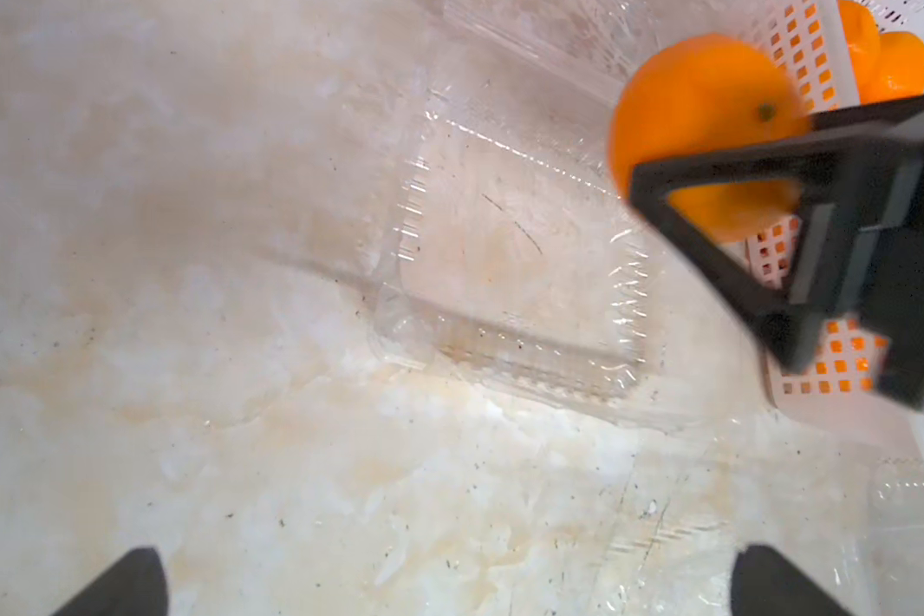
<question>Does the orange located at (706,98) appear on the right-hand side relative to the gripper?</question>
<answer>yes</answer>
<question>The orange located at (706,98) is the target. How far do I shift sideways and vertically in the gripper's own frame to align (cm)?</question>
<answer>right 9.1 cm and up 4.0 cm</answer>
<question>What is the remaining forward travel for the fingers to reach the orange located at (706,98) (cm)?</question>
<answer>approx. 14.2 cm</answer>
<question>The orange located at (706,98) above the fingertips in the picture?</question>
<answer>yes</answer>
